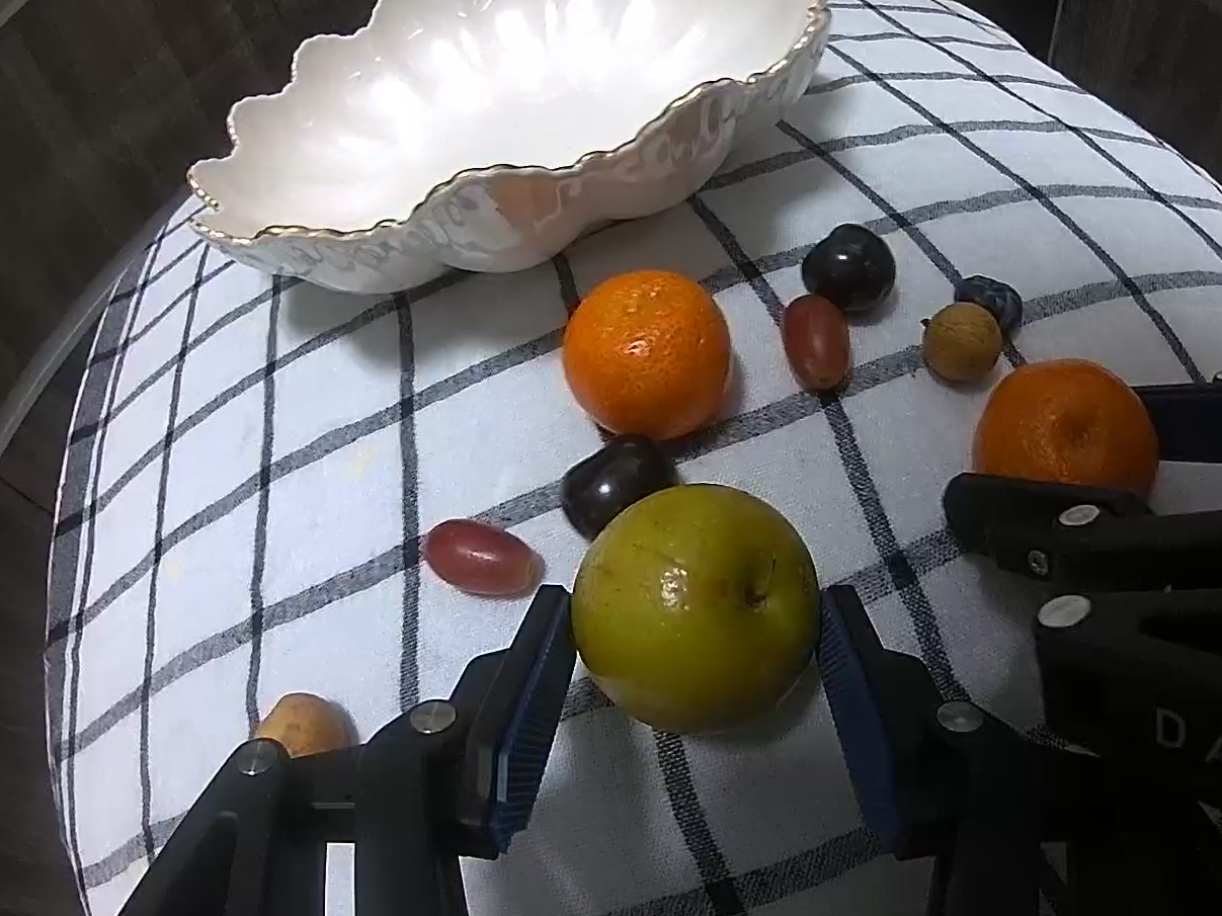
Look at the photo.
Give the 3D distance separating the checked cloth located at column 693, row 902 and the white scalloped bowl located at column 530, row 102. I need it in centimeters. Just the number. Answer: 32.2
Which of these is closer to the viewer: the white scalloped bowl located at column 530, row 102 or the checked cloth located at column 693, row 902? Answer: checked cloth
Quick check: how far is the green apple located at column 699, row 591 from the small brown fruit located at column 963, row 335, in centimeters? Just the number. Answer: 10.2
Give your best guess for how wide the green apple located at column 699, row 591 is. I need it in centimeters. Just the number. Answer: 4.4
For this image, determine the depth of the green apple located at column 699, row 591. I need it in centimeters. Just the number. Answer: 9.8
